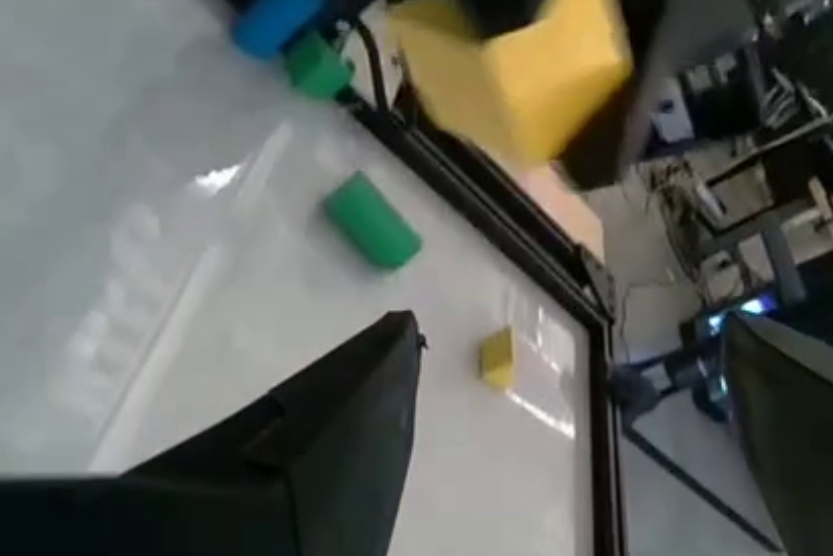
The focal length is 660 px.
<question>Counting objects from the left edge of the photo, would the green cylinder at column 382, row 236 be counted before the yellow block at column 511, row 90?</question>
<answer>Yes.</answer>
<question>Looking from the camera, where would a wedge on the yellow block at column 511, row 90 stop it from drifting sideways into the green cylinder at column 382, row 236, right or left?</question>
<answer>Left.</answer>
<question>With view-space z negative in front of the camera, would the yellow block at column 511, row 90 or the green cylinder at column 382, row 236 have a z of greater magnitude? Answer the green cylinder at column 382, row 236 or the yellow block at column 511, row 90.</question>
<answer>The green cylinder.</answer>
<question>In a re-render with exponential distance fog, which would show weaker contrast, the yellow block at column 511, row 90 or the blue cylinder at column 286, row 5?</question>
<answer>The blue cylinder.</answer>
